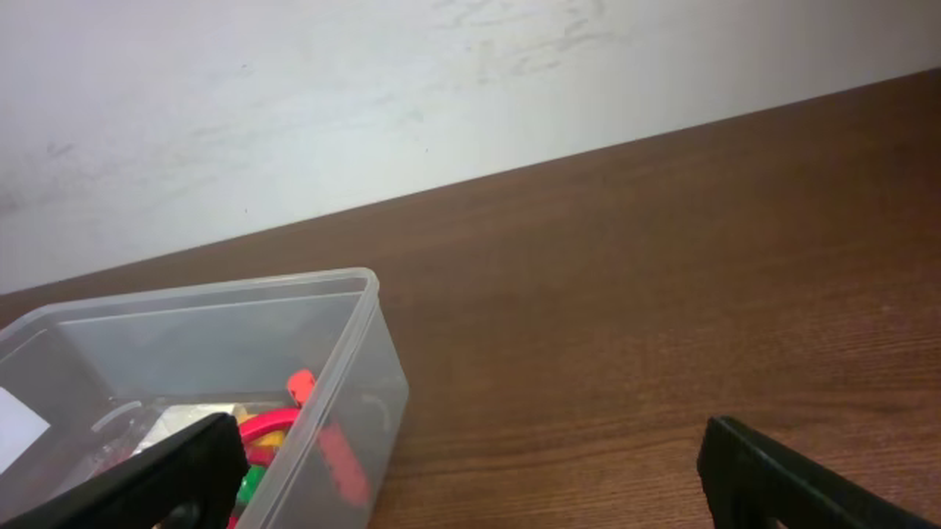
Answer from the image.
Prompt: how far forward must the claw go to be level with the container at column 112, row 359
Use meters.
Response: Only counting the approach direction, the container at column 112, row 359 is forward of the fingertip plane by 0.248 m.

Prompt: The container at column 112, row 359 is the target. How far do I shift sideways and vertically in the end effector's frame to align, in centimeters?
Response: The alignment correction needed for the container at column 112, row 359 in the gripper's own frame is 29.4 cm left and 16.3 cm down.

